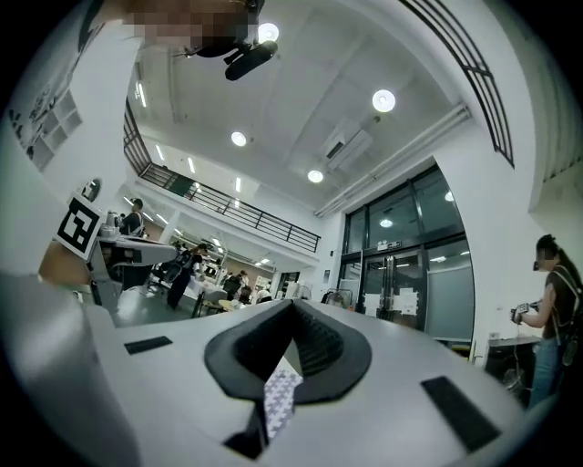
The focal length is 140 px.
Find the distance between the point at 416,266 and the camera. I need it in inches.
Looks like 86.9 inches.
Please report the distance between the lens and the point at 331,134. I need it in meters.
It's roughly 3.334 meters from the lens.
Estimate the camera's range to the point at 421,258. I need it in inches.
Approximately 85.5 inches.
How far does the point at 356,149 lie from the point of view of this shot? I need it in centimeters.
327.8 centimeters or so.
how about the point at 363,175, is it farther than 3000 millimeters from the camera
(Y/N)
Y
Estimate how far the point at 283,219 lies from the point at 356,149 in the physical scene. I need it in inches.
approx 131.1 inches
